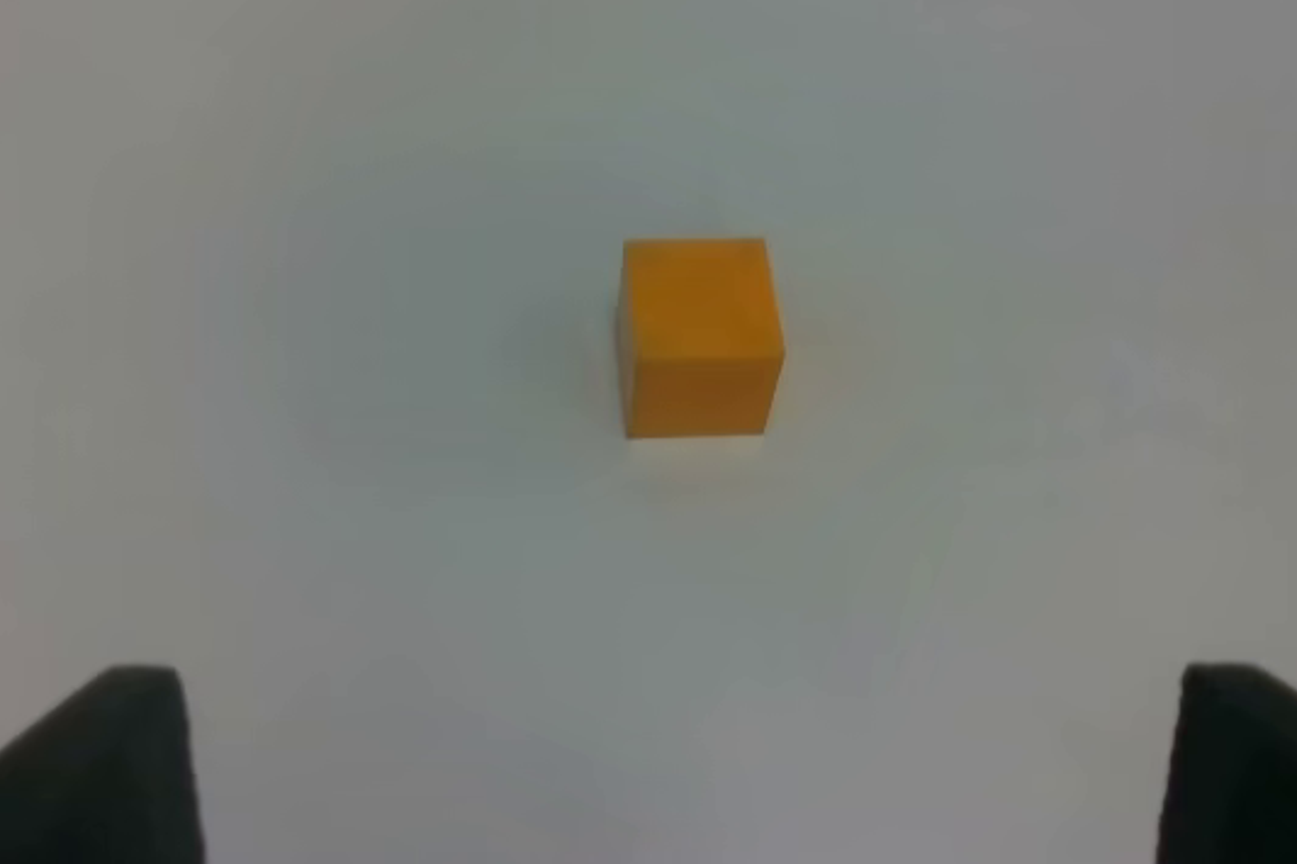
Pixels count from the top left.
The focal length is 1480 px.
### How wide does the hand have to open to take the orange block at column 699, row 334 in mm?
44

